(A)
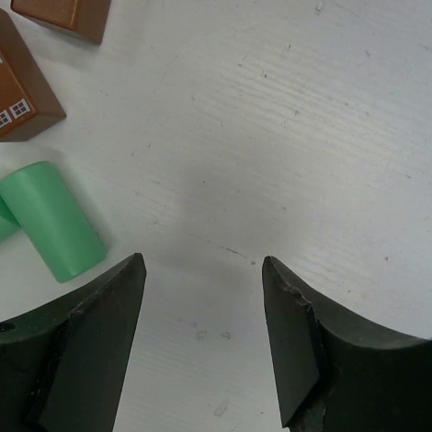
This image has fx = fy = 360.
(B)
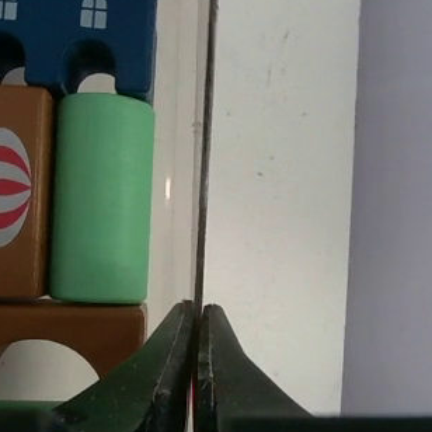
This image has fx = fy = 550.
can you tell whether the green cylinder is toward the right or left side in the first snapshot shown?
left
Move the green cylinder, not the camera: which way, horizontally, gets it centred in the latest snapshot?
right
